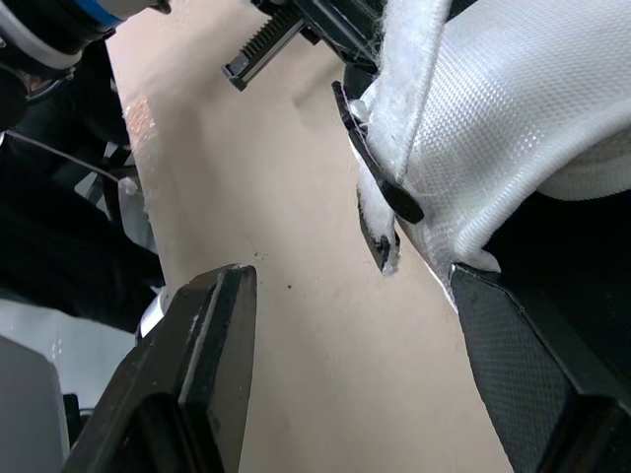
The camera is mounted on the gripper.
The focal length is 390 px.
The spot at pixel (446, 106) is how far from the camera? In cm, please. 8.8 centimeters
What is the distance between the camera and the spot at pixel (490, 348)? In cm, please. 7.8 centimeters
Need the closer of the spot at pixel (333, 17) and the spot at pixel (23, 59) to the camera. the spot at pixel (333, 17)
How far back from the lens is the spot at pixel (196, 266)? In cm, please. 22.3 centimeters
